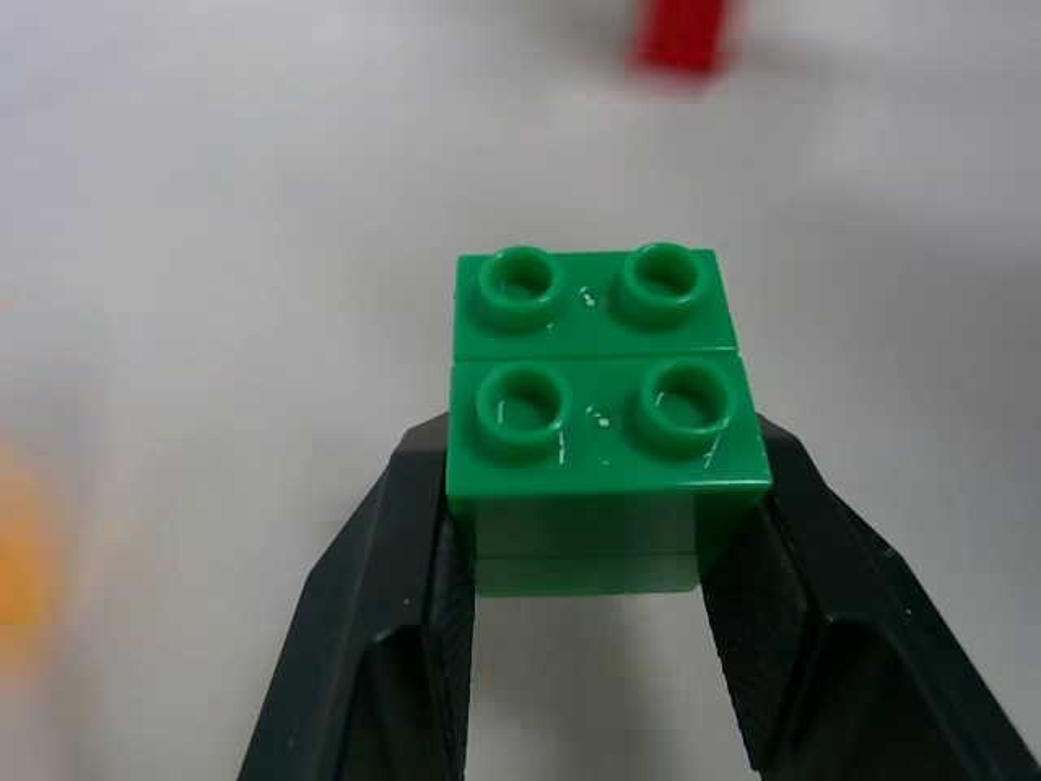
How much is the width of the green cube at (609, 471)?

I'd put it at 3.4 centimetres.

